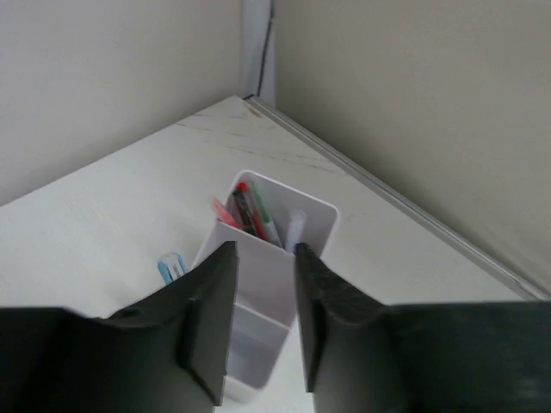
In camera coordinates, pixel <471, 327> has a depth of 3.3 centimeters.
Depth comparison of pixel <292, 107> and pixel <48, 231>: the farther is pixel <292, 107>.
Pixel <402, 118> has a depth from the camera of 47.9 centimeters.
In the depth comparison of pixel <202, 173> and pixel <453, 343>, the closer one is pixel <453, 343>.
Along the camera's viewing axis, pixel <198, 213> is 42.7 centimeters out.
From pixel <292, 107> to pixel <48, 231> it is 45.1 centimeters.
